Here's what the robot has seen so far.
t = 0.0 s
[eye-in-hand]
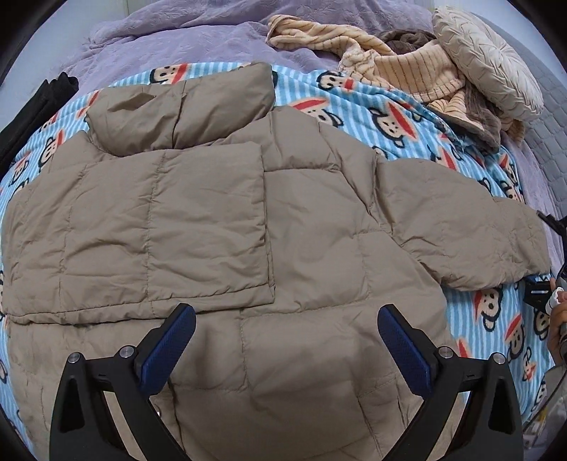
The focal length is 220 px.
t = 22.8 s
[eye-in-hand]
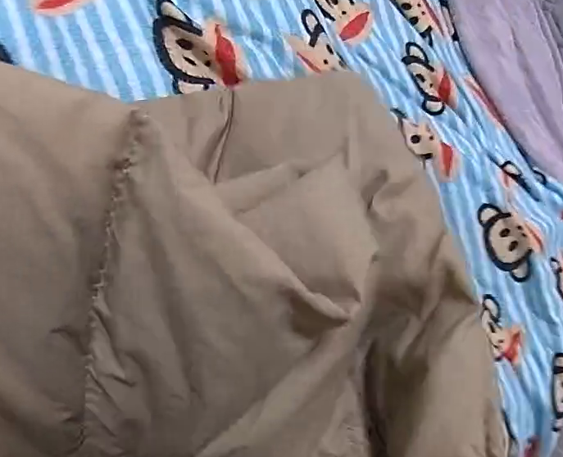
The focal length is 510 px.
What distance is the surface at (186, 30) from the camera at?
approx. 306mm
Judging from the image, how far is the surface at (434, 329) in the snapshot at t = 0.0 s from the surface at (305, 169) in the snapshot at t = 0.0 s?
approx. 189mm
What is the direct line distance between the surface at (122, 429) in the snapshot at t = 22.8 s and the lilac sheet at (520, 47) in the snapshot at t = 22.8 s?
approx. 643mm
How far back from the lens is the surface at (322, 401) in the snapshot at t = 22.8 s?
approx. 114mm
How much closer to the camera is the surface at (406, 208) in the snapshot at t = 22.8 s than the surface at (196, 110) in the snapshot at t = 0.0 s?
38mm
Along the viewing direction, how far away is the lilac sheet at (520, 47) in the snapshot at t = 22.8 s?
approx. 575mm
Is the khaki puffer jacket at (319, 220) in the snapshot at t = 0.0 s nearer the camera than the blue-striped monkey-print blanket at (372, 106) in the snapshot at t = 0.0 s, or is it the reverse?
the khaki puffer jacket
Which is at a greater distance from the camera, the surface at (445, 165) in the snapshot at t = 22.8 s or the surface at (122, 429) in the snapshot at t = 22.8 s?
the surface at (445, 165) in the snapshot at t = 22.8 s
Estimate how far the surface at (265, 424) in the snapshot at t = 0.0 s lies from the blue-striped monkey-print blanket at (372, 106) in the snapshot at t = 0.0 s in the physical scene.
approx. 401mm
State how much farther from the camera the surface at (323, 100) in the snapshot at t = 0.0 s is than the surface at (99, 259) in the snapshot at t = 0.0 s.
approx. 151mm
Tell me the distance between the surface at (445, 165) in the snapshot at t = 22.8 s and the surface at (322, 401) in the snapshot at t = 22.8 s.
approx. 357mm
